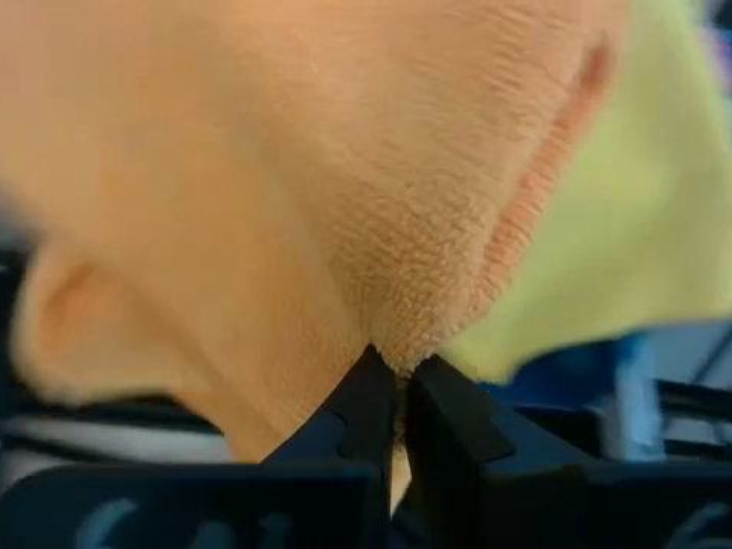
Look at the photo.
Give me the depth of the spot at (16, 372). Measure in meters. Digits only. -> 0.247
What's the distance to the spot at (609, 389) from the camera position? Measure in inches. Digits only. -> 11.1
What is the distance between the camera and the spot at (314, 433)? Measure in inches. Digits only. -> 2.6
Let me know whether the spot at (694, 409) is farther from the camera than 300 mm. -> Yes
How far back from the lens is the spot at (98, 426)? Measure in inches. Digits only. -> 10.7
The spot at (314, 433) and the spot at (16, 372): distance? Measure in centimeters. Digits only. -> 25.5
